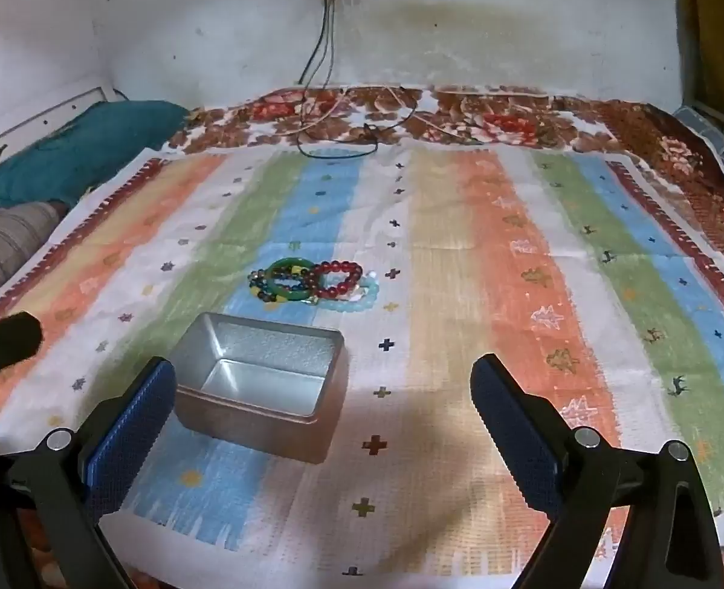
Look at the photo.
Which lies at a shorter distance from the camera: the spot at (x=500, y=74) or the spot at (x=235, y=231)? The spot at (x=235, y=231).
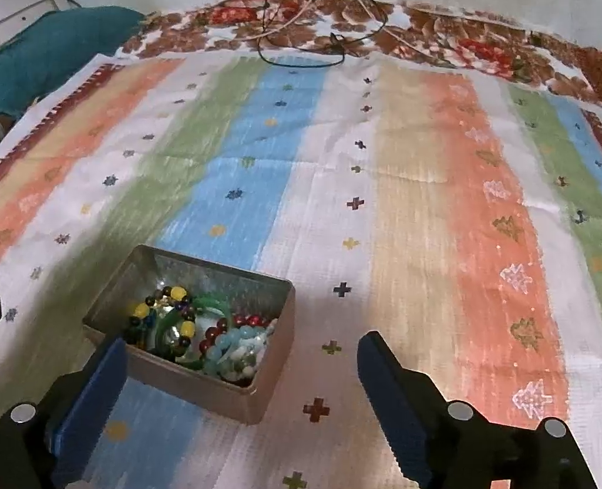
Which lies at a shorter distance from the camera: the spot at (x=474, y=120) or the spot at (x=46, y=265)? The spot at (x=46, y=265).
